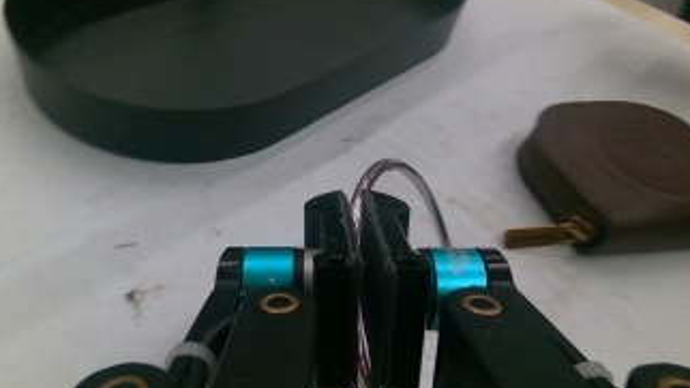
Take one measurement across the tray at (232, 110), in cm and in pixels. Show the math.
True size ≈ 21.4 cm
Edges: (20, 66), (416, 66)
Size in the image = 416 − 20 = 396 px
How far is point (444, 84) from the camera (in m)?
0.290
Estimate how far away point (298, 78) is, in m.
0.263
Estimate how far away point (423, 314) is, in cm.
8.2
